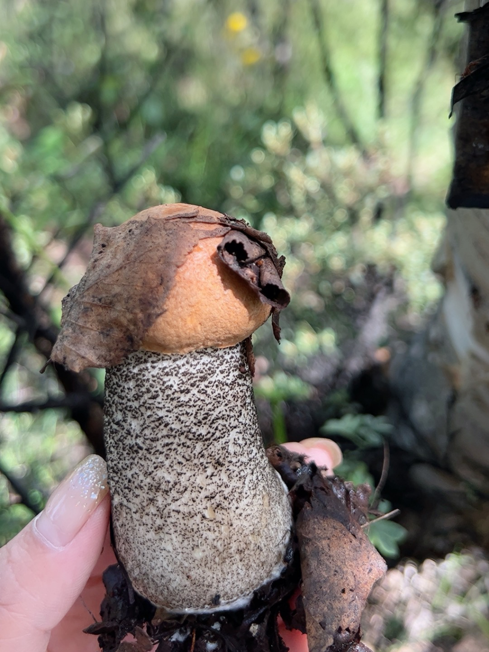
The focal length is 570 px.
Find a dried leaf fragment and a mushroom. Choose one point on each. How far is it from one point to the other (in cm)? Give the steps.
Dried leaf fragment: at (151, 280), depth: about 10.1 cm
Mushroom: at (182, 403), depth: about 11.0 cm
Difference across the image: about 2.3 cm
Depth difference = 11.0 - 10.1 = 0.9 cm
Total distance = sqrt(difference across the image^2 + depth difference^2) = sqrt(2.3^2 + 0.9^2) = 2.5 cm
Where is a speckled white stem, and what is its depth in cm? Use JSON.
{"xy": [193, 479], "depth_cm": 11.4}
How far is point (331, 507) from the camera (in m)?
0.133
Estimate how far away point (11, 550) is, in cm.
13.1
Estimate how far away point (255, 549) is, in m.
0.121
